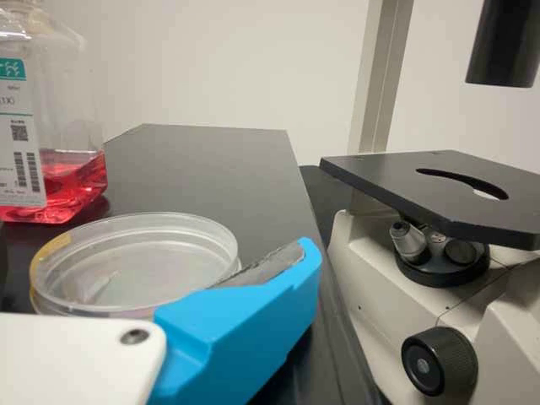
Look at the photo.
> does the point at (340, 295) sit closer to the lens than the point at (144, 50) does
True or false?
true
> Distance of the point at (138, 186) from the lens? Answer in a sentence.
The camera sees the point at (138, 186) at a depth of 32.9 centimetres.
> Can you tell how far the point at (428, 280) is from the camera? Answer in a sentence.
Measured from the camera, the point at (428, 280) is 30.8 centimetres away.
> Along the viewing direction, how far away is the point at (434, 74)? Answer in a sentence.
By my estimate, the point at (434, 74) is 94.4 centimetres from the camera.
